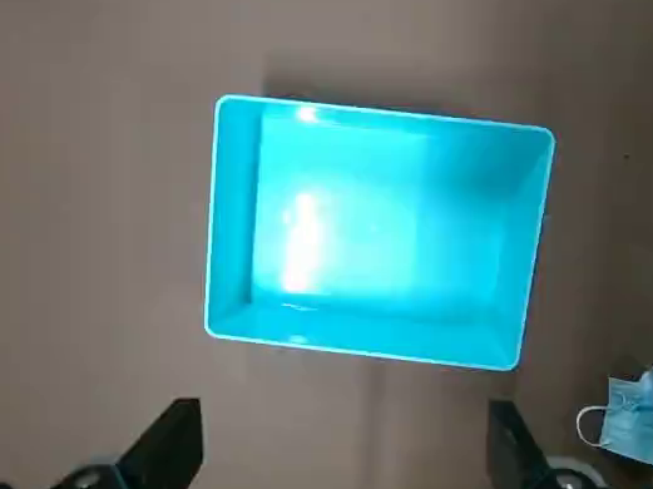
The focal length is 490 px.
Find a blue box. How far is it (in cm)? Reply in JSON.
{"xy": [375, 231], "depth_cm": 57.3}
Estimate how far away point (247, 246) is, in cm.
57.1
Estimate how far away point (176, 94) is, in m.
0.555
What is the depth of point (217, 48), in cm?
54.5
